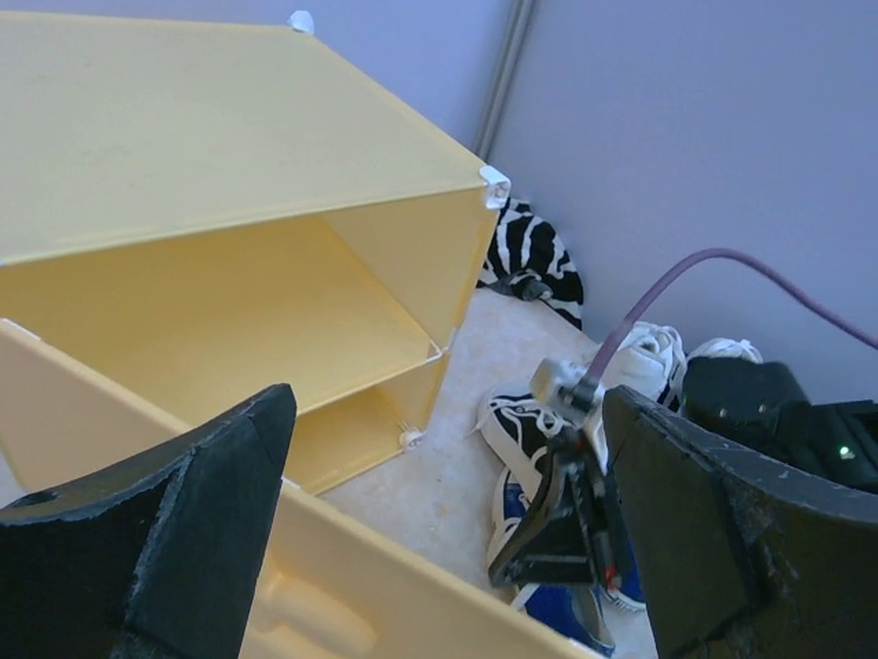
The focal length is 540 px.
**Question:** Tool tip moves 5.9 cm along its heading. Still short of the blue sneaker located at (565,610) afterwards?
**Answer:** No

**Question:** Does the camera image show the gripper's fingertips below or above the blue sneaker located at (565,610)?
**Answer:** Above

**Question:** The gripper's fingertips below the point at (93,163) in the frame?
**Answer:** Yes

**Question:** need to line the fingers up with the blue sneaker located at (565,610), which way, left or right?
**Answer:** right

